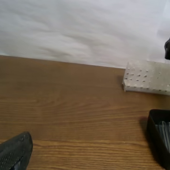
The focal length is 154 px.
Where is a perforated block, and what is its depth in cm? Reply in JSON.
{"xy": [152, 78], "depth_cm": 49.2}
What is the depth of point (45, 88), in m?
0.447
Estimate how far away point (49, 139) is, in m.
0.299
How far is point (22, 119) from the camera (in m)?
0.330
